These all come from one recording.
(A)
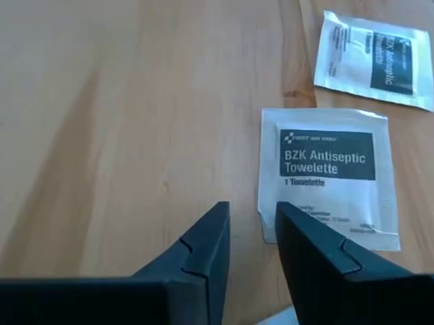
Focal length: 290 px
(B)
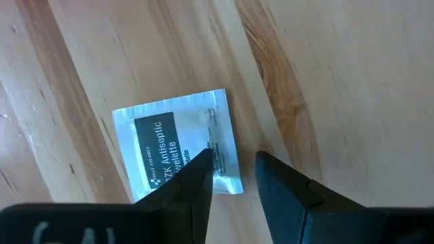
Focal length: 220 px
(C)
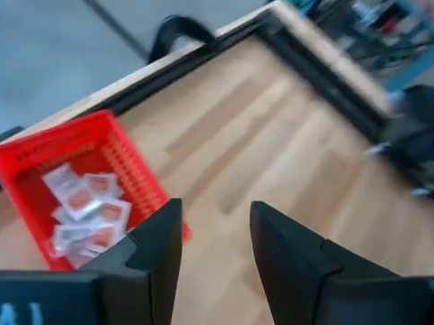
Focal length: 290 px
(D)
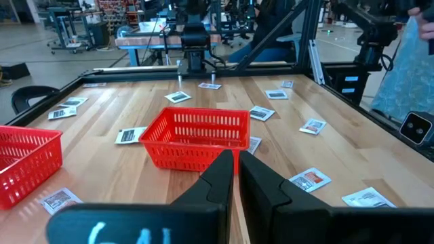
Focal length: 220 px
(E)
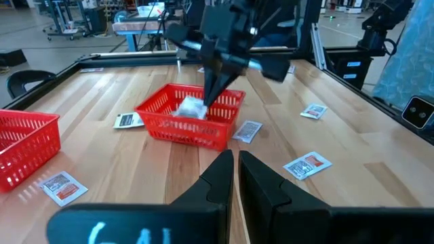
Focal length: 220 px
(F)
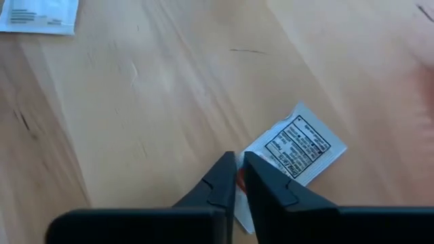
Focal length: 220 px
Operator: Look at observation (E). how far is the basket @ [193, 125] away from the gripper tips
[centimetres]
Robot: 21.6 cm
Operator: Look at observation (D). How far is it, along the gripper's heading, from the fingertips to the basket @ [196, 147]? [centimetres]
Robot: 17.6 cm
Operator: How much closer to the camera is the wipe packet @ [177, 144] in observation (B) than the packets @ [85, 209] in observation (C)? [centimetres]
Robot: 17.1 cm
